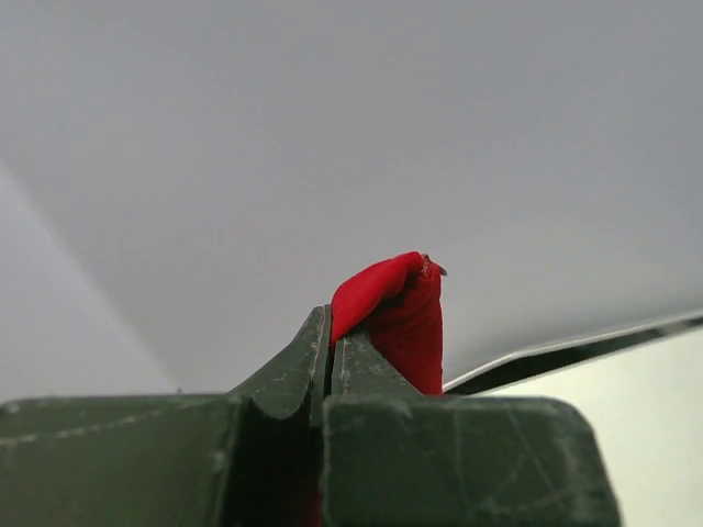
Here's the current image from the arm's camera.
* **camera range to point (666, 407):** 0.732 m
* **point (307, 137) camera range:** 0.601 m
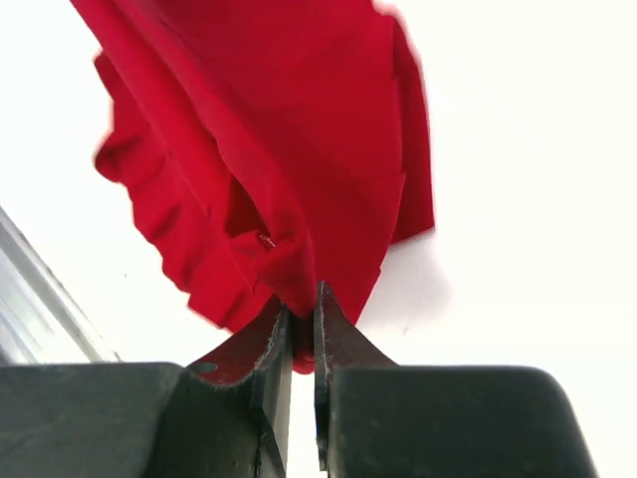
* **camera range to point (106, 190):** 0.388 m
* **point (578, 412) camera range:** 0.271 m
